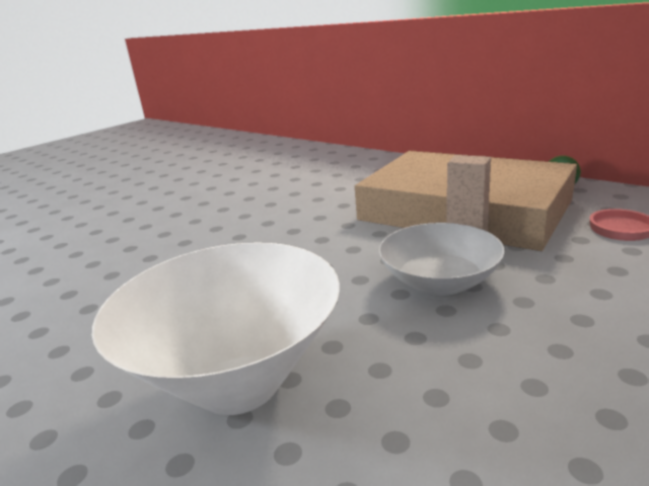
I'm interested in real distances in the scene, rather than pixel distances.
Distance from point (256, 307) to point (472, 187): 23 centimetres
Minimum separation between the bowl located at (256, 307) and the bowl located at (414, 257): 9 centimetres
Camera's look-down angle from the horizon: 26°
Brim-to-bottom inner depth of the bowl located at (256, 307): 7 centimetres
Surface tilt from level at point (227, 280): 57°
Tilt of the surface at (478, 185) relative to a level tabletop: 90°
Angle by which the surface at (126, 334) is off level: 58°
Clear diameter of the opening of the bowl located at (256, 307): 16 centimetres
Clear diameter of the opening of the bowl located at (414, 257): 11 centimetres
